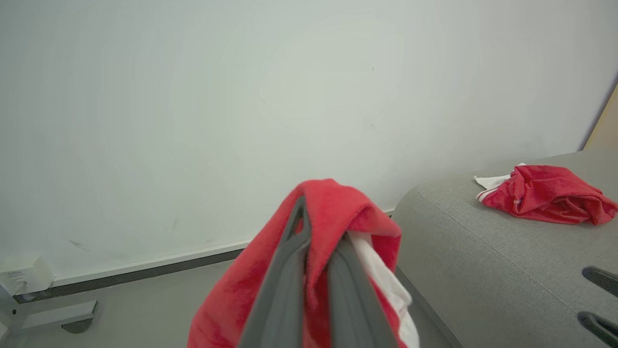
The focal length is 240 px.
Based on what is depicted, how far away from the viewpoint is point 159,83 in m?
0.53

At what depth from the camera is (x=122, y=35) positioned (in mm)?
467

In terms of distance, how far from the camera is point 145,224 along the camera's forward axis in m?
0.67

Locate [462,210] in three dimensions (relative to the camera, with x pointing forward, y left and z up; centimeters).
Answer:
(52.0, -34.1, -5.8)

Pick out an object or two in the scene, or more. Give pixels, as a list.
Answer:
- fabric [332, 203]

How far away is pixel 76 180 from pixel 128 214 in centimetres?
14.6

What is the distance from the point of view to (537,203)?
0.44m

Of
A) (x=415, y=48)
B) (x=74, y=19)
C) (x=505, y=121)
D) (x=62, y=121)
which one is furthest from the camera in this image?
(x=505, y=121)

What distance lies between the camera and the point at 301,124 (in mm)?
685

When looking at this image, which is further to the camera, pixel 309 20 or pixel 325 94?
pixel 325 94

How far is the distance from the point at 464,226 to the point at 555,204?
0.17 metres

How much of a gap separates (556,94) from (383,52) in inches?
37.18

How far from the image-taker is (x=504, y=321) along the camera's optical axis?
1.297ft

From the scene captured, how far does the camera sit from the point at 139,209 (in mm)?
646

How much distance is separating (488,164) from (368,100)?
713mm

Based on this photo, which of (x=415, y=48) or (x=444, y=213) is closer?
(x=444, y=213)

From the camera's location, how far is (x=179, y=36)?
0.50m

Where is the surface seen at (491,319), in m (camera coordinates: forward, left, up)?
(0.418, -0.334, -0.249)
